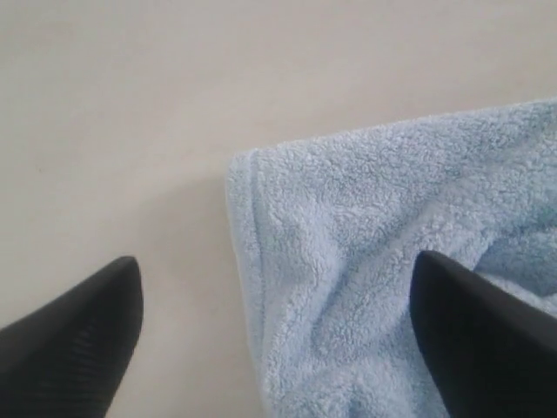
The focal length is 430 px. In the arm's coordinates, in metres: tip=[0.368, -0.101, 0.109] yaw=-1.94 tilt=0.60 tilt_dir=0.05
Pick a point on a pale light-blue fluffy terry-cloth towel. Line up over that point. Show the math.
Pale light-blue fluffy terry-cloth towel: pixel (335, 213)
Going straight down, the gripper lands at: (337, 288)
Error right in the picture ≈ 0.000 m
Error up in the picture ≈ 0.040 m
Picture right, in the arm's axes = (cos(yaw), sin(yaw)) = (cos(-1.94), sin(-1.94)) = (-0.361, -0.933)
Picture up, in the arm's axes = (-sin(yaw), cos(yaw)) = (0.933, -0.361)
Move = error right · picture right + error up · picture up = 0.000 · (-0.361, -0.933) + 0.040 · (0.933, -0.361) = (0.037, -0.014) m
Goal = tip + move = (0.368, -0.101) + (0.037, -0.014) = (0.405, -0.115) m
Length of the move = √(0.037² + (-0.014)²) = 0.040 m
Lined up before moving (within 0.02 m)? 0.040 ≥ 0.02, so no
